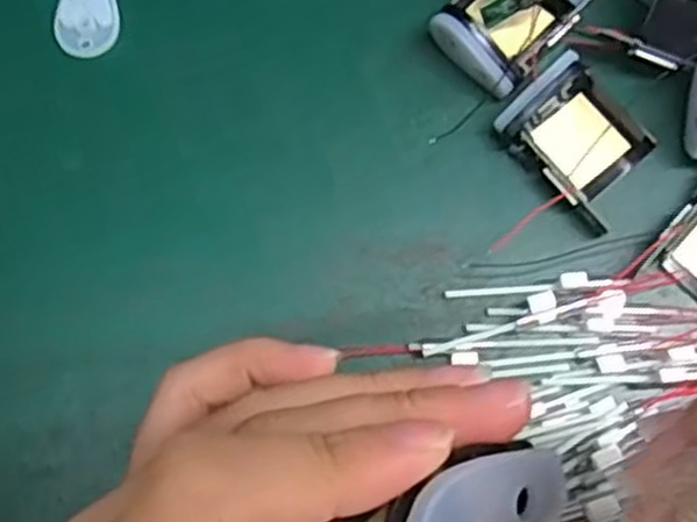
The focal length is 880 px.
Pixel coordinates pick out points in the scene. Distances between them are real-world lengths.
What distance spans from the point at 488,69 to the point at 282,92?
0.234 feet

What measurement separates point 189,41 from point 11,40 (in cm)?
6.3

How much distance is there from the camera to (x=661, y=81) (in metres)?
0.297

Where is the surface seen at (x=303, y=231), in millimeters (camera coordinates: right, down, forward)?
(-15, -10, 296)

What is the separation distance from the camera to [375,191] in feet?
0.978

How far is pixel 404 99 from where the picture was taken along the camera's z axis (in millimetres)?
302

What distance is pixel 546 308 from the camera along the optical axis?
27.8cm

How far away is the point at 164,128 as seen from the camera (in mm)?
302

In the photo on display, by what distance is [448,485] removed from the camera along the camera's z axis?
140 mm

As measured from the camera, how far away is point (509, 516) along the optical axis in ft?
0.484

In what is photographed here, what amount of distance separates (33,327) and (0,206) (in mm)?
44

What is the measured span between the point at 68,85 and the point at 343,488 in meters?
0.219

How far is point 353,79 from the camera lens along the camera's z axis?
0.304 m

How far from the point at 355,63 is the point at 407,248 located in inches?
2.67

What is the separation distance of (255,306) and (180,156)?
0.190ft

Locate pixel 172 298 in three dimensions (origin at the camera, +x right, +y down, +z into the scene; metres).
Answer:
(-0.058, 0.012, 0.291)

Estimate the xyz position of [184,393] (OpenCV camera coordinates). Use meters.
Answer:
(-0.035, 0.028, 0.189)

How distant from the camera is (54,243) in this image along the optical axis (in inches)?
11.67
